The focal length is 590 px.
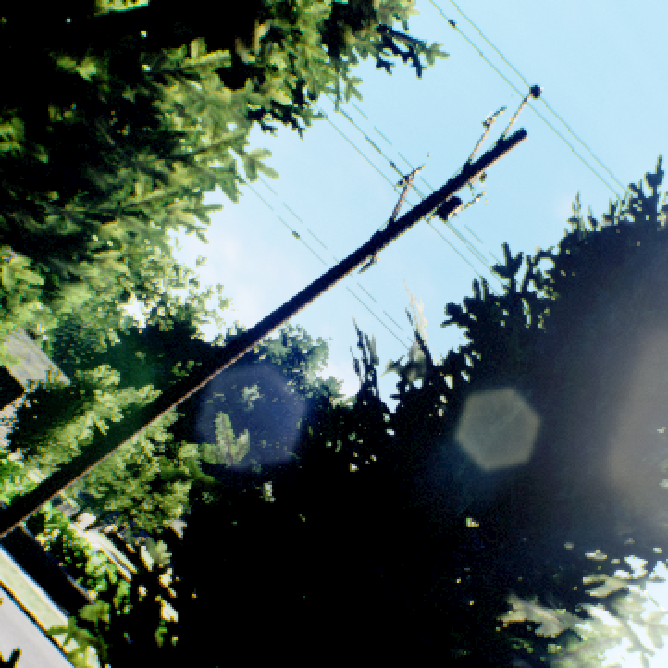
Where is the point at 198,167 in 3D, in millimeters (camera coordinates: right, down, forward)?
(-1098, -1343, 5407)

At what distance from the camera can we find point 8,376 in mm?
36200

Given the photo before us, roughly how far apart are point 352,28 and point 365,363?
391 centimetres

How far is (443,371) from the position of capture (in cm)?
469

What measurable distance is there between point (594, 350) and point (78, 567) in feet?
67.4

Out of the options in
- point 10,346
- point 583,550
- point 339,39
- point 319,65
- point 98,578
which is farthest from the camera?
point 10,346

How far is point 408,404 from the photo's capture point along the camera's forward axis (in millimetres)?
4998

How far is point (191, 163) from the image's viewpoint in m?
5.40

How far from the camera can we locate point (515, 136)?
32.5 feet

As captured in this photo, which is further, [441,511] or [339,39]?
[339,39]

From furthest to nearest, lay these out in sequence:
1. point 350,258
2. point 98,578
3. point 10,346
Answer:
point 10,346 → point 98,578 → point 350,258

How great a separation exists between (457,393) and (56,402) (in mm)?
20928

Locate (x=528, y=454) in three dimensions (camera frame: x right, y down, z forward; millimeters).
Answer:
(1461, 909, 4217)

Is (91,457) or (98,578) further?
(98,578)

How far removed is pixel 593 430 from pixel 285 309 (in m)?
4.64

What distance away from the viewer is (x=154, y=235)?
17.3 ft

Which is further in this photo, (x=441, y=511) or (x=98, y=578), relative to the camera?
(x=98, y=578)

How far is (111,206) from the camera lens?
519 cm

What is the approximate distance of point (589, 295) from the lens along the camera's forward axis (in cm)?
544

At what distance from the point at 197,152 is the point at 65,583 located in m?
18.4

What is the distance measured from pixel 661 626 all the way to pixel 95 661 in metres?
17.4

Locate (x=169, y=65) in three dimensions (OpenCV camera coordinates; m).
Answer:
(-1.25, -2.04, 5.18)

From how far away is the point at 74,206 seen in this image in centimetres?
527
